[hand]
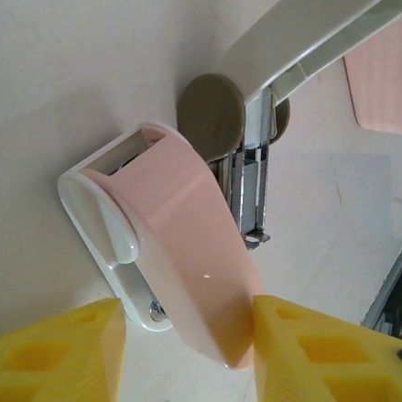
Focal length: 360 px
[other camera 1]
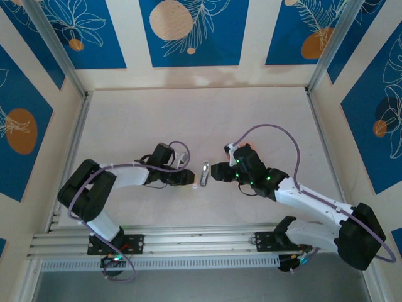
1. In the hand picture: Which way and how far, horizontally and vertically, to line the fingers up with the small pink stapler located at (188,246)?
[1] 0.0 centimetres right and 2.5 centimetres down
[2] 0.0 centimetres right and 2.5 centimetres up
[2] 0.0 centimetres right and 2.5 centimetres up
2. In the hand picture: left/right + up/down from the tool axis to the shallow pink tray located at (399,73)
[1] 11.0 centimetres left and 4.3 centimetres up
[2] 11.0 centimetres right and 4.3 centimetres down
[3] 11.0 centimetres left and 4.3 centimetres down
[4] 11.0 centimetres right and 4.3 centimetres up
[4] 11.0 centimetres right and 4.3 centimetres up
